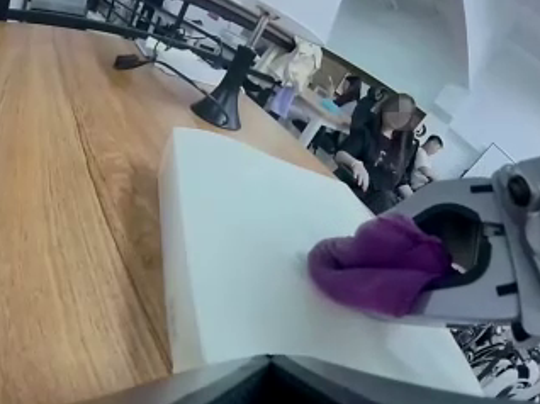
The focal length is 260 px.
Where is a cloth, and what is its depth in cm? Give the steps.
Pixel: (379, 270)
Edge pixels: (338, 301), (417, 226)
Apparent size = sqrt((417 - 338)**2 + (301 - 226)**2) = 109 px
Physical size ~ 6.7 cm
Distance from the camera = focal length * physical size / apparent size = 260 * 6.7 / 109 = 16.0 cm
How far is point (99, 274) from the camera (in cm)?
15.3
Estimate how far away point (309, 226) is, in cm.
21.2
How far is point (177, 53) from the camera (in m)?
0.605
